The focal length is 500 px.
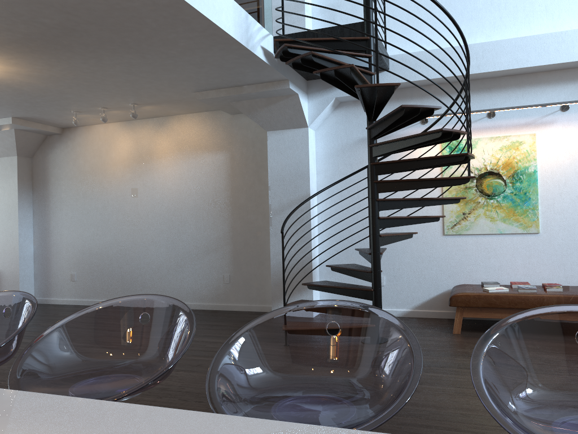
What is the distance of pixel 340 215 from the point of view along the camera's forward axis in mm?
6859

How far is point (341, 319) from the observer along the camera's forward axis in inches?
56.0

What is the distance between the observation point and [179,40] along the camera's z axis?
15.3 feet

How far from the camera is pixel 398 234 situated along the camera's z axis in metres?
5.52

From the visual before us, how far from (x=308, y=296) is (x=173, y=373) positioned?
2729mm

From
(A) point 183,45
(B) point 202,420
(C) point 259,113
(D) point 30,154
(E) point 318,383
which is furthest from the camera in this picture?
(D) point 30,154

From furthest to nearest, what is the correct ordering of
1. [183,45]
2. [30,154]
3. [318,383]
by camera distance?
1. [30,154]
2. [183,45]
3. [318,383]

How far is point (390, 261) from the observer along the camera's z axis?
21.7 feet

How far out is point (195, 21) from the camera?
4.26 m

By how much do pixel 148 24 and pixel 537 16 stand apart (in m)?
4.61

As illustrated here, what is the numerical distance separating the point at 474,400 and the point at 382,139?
3962mm

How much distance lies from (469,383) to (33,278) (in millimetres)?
7649

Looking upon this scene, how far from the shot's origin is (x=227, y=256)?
293 inches

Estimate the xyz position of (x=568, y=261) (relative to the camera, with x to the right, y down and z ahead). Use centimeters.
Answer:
(330, 53, 590)

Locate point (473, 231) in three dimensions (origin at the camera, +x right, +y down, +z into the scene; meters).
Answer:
(2.30, 0.19, 6.26)

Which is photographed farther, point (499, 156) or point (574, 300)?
point (499, 156)

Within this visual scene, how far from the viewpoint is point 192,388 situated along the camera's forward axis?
3861 mm

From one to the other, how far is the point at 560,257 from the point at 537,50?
7.96 feet

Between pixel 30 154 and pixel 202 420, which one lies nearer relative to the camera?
pixel 202 420

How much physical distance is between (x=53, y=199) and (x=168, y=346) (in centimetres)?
794

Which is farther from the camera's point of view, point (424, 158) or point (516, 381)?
point (424, 158)

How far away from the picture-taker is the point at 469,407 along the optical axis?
3319 millimetres

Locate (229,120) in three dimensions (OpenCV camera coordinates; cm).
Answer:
(-89, -144, 745)
